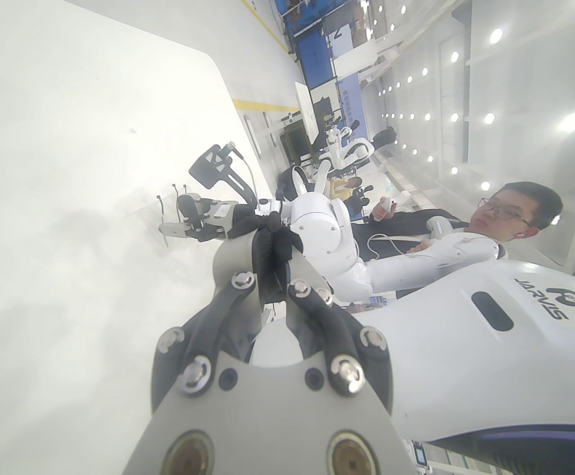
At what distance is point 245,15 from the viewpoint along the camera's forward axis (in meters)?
2.974

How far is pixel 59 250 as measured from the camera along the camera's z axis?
24.2 cm

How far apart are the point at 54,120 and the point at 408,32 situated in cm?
712.8

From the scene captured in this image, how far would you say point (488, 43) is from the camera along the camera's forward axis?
3555mm

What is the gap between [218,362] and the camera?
0.064 meters

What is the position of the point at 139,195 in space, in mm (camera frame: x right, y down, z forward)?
(-236, -69, 344)

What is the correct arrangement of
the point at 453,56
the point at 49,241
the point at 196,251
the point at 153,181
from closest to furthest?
the point at 49,241 < the point at 153,181 < the point at 196,251 < the point at 453,56

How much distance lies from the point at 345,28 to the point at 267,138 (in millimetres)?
4528

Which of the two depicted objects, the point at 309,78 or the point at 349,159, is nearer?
the point at 349,159

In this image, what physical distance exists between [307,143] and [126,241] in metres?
3.224

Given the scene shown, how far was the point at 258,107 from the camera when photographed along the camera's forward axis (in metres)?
2.697

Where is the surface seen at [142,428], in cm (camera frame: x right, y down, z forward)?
(-18.6, 26.8, 27.8)

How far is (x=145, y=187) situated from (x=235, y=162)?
35.2cm

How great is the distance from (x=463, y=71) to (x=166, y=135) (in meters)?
6.159

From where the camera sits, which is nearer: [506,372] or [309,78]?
[506,372]

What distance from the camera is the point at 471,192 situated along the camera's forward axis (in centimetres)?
429.7

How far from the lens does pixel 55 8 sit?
289 mm

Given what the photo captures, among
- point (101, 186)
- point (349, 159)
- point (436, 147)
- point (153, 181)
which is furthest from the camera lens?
point (436, 147)

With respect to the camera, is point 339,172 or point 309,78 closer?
point 339,172

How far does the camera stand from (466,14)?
12.341 feet

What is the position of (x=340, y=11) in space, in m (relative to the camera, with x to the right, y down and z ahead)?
(1.427, -5.007, 4.479)

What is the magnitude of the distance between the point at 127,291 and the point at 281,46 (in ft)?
20.199

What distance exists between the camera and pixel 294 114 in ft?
7.794
